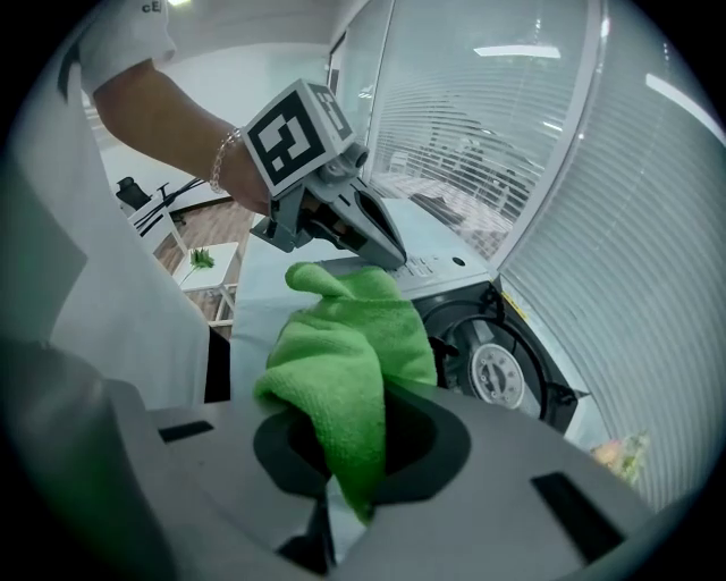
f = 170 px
please estimate depth for the surface at (432, 347)
(Unit: centimeters)
Answer: 12.7 cm
The surface at (336, 137) closer than 20 cm to the lens?
Answer: yes
Which one is less deep in the scene, the surface at (360, 230) or the surface at (387, 167)?
Answer: the surface at (360, 230)
nearer the camera? the surface at (517, 300) or the surface at (235, 283)
Answer: the surface at (517, 300)
What depth would a depth sensor at the camera report for the surface at (266, 191), in centimeters?
Answer: 12.8 cm
In the actual world, the surface at (235, 283) is how far from the surface at (266, 191), in centimeters?
Answer: 145.2 cm
